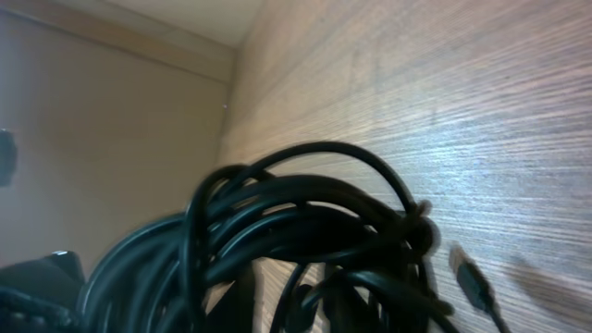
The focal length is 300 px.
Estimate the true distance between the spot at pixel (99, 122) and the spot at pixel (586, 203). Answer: Approx. 86.7cm.
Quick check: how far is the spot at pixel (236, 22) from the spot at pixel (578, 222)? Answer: Approx. 79.5cm.
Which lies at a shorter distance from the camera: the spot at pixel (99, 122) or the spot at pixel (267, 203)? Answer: The spot at pixel (267, 203).
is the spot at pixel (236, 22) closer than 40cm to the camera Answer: Nope.
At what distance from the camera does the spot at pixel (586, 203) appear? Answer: Approx. 12.7cm.
